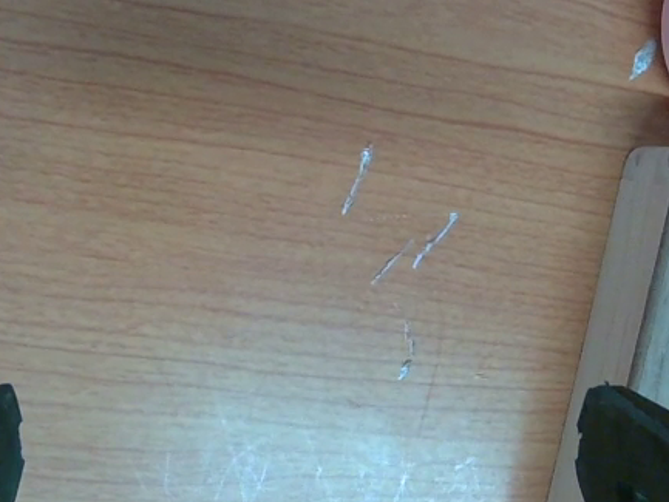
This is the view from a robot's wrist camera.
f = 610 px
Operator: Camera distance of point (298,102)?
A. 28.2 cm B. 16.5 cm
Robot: B
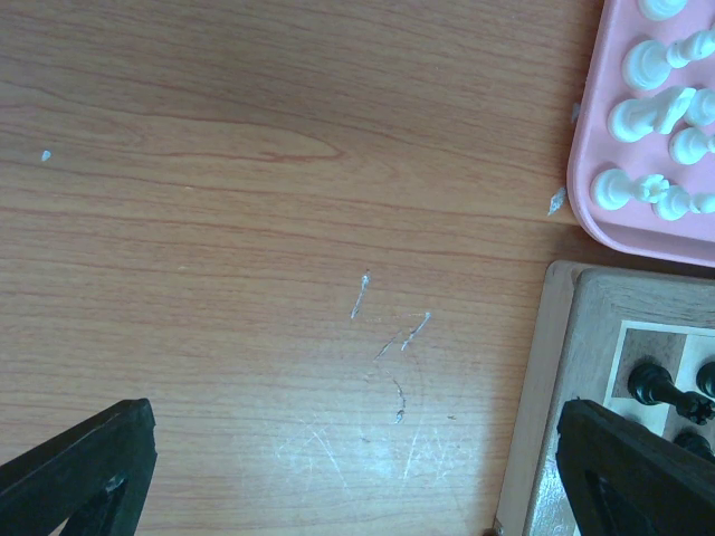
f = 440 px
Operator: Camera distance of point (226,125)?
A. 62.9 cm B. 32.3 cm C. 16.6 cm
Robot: C
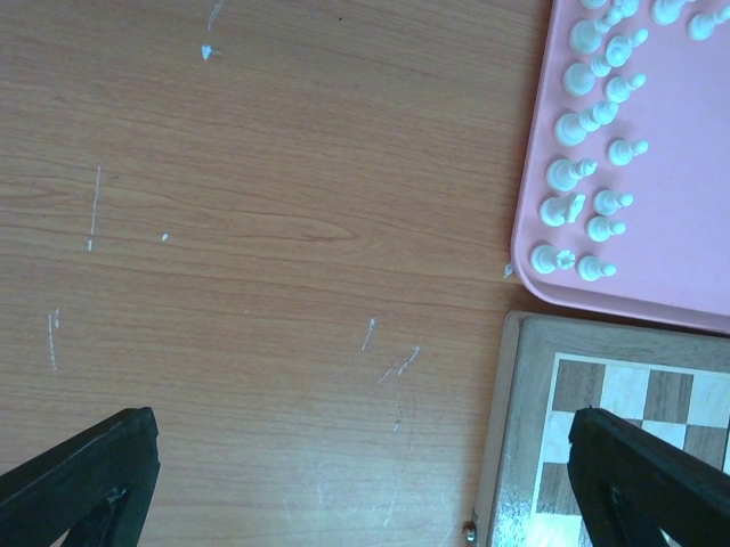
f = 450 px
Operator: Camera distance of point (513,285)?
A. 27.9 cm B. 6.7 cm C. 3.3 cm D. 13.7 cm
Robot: A
